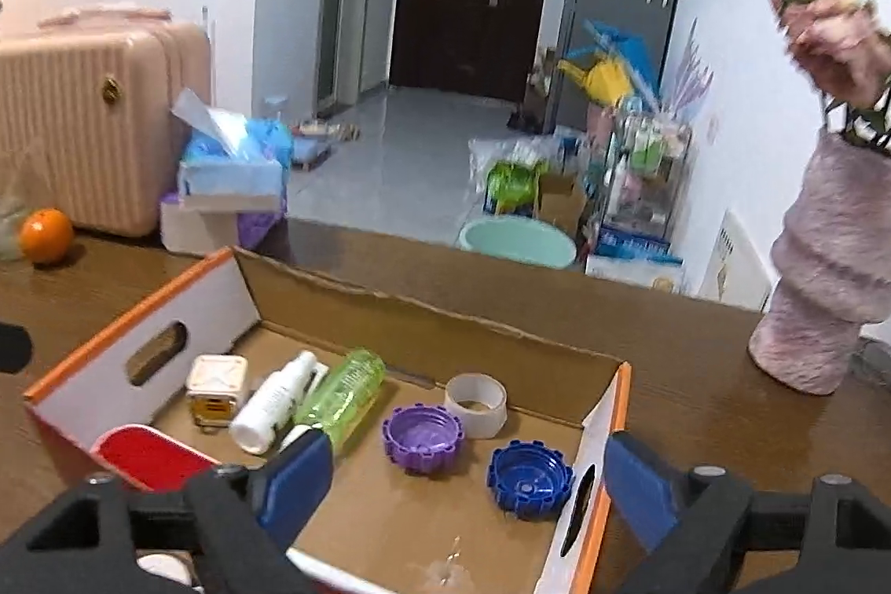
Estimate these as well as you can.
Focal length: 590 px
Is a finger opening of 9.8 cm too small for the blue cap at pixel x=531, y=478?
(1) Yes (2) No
2
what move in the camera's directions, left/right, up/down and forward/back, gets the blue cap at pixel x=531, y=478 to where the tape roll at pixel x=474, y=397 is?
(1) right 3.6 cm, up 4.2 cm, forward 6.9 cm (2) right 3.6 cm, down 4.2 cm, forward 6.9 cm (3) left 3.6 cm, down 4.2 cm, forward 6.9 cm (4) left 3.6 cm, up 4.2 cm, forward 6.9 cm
4
